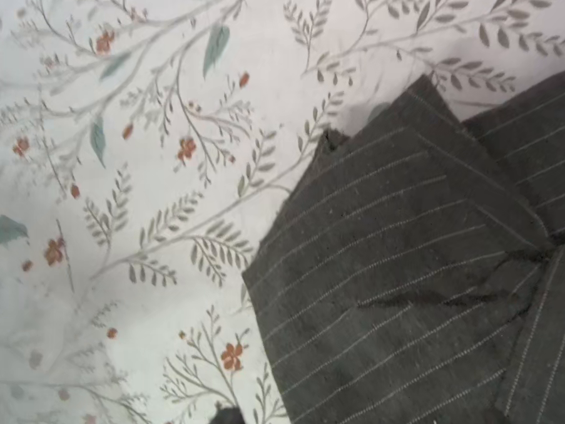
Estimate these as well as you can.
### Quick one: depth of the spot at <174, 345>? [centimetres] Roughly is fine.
25

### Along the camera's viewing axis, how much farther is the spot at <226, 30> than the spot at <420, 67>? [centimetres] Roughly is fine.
6

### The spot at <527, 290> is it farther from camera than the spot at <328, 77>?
Nope.

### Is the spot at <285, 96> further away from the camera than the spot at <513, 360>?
Yep.

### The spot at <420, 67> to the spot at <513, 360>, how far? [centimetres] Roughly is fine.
14

